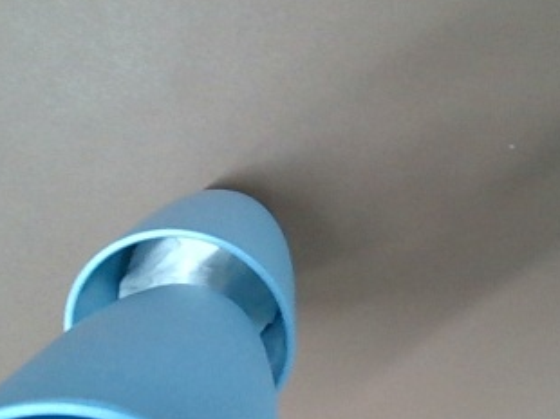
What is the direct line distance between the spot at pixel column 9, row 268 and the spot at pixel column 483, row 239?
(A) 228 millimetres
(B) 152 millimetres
A

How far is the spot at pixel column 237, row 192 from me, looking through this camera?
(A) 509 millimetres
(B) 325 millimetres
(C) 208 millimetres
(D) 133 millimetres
B

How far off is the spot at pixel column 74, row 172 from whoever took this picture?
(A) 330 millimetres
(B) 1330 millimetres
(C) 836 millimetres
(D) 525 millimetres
A

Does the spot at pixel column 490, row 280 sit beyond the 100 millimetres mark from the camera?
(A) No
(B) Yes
B

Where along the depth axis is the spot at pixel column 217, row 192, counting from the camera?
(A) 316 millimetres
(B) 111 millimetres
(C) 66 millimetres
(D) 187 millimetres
A

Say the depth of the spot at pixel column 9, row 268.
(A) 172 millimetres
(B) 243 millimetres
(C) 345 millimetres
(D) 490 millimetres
C

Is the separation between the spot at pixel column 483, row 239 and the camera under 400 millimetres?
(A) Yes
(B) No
A

